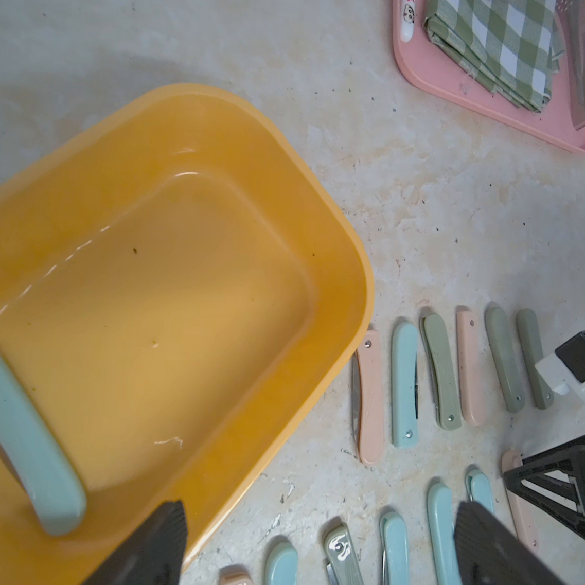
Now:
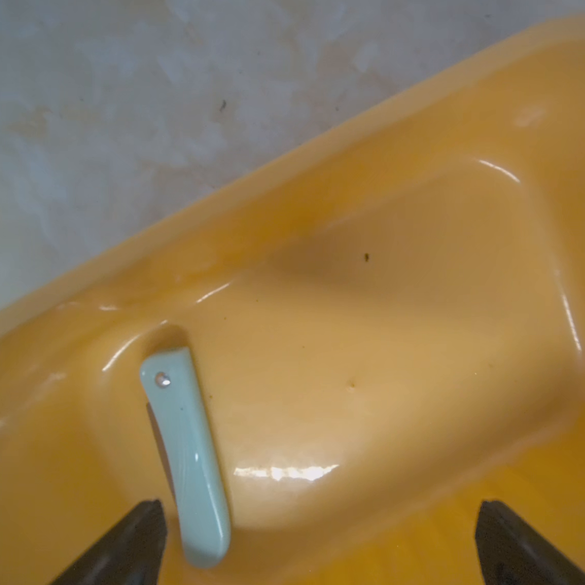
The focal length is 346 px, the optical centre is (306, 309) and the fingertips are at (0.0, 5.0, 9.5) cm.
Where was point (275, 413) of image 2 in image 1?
[96, 385]
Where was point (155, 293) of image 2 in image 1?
out of view
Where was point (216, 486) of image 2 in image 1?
[61, 460]
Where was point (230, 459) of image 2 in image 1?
[66, 435]
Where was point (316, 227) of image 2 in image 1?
[85, 237]
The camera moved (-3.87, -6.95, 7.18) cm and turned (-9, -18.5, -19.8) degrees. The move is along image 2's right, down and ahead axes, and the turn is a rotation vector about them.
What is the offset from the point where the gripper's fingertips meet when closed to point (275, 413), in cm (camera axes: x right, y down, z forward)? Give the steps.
In image 1: (96, 385)
Lens distortion: small
With the camera's turn undone = (96, 385) rotated by (9, 18.5, 19.8) degrees = (225, 277)
Shift in y = 277 - 413 = -136 px
Pixels from centre = 277 - 309 = -32 px
Depth = (focal length * move down - pixels from centre * move ahead) / shift = (346 * (-6.95) - (-32) * 7.18) / (-136) = (-2404.7 - (-229.76)) / (-136) = -2174.94 / (-136) = 16.0 cm
Right of the camera: about -1.4 cm
Down from the camera: about 4.5 cm
Offset = (right, down, depth) - fingertips = (-1.4, 4.5, 16.0) - (0.0, 5.0, 9.5) = (-1.4, -0.5, 6.5) cm
Between the fingers? no
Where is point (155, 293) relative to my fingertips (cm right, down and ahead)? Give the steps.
In image 1: out of view, so can't triangulate
Estimated depth: about 13.9 cm
Right of the camera = (x - centre x) * depth / focal length = (155 - 306) * 13.9 / 346 = -6.1 cm
Down from the camera = (y - centre y) * depth / focal length = (293 - 309) * 13.9 / 346 = -0.6 cm
Offset = (right, down, depth) - fingertips = (-6.1, -0.6, 13.9) - (0.0, 5.0, 9.5) = (-6.1, -5.6, 4.4) cm
Between the fingers? no
